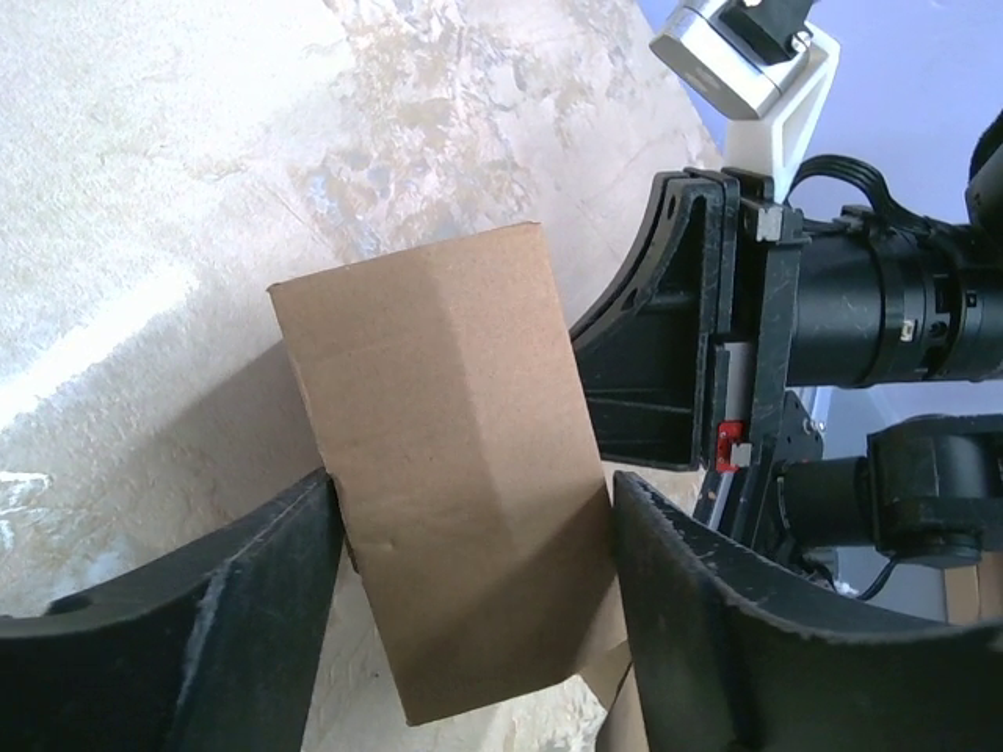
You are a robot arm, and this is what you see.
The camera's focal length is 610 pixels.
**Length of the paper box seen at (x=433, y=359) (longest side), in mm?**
I'd say 99 mm.

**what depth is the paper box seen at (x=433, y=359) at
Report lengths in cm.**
It's 12.7 cm away.

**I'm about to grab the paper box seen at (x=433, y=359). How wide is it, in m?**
Maybe 0.056 m.

